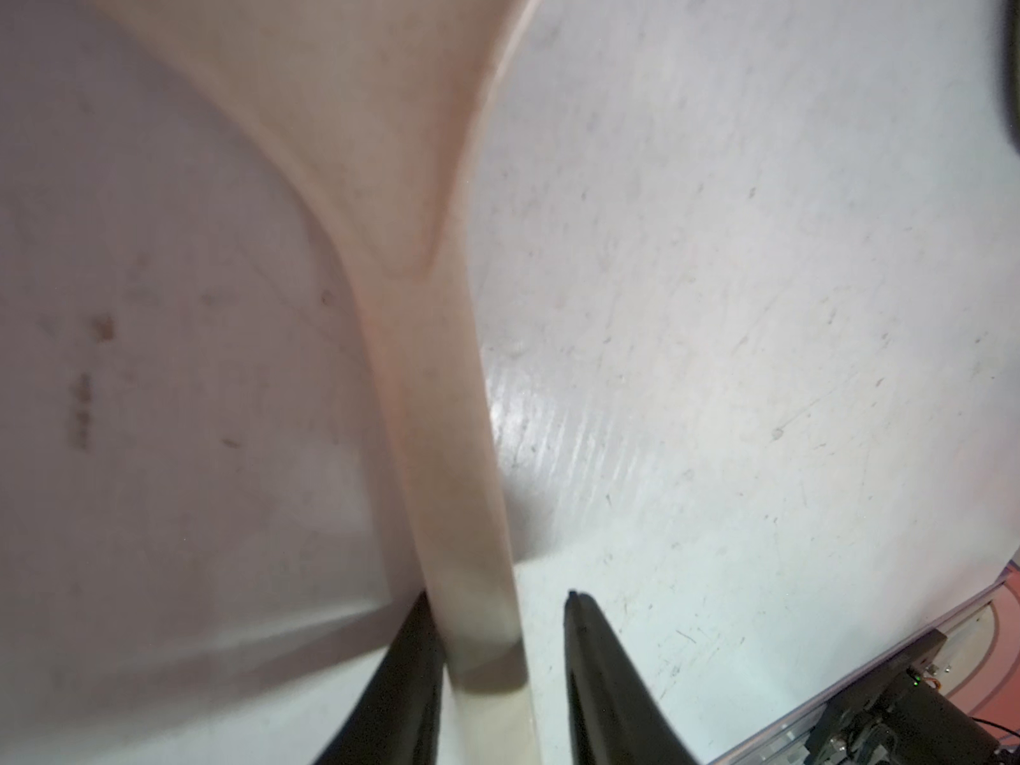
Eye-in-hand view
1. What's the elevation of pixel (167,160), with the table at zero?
0.000 meters
